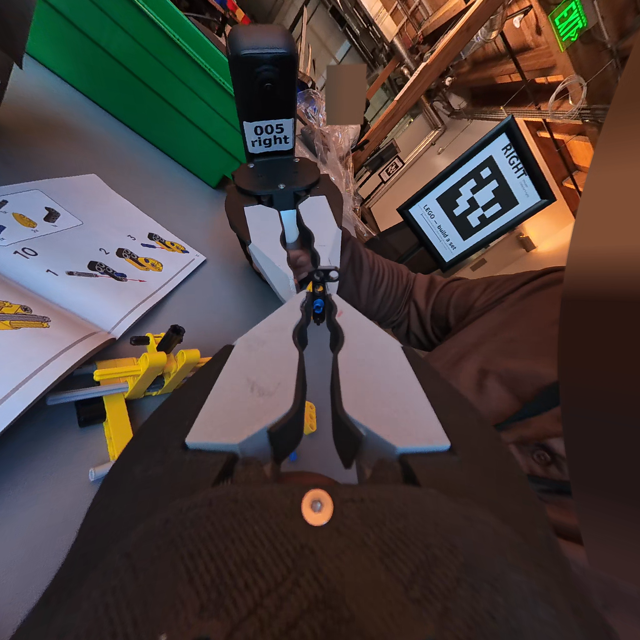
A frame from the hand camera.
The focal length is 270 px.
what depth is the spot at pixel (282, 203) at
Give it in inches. 8.9 in
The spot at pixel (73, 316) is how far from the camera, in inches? 5.5 in
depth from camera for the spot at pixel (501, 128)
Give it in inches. 24.9 in
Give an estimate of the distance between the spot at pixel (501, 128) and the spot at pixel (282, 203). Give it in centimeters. 70.7 cm
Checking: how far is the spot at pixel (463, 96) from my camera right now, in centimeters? 478.4 cm
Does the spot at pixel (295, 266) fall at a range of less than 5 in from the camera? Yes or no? No
